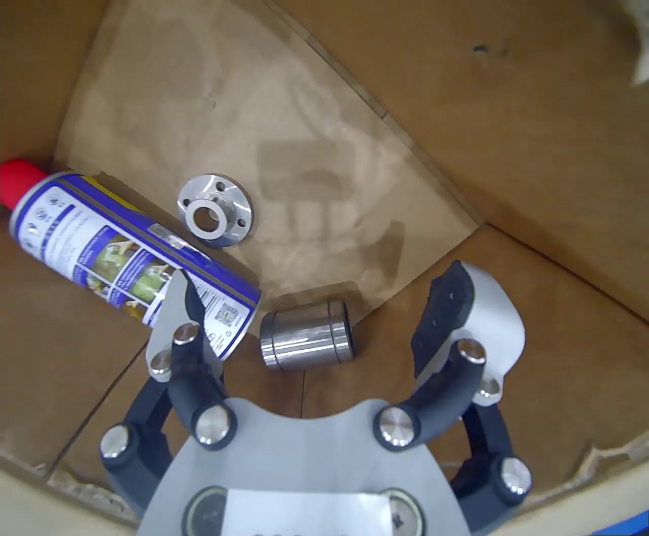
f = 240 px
Would the steel cylinder make it through a 0.02 m-wide passage? Yes or no?
=> no
The steel cylinder, length end to end?
=> 0.072 m
Can you tell how far the flange is from the camera?
=> 0.167 m
From the camera's point of view, is the steel cylinder or the spray can farther away?
=> the steel cylinder
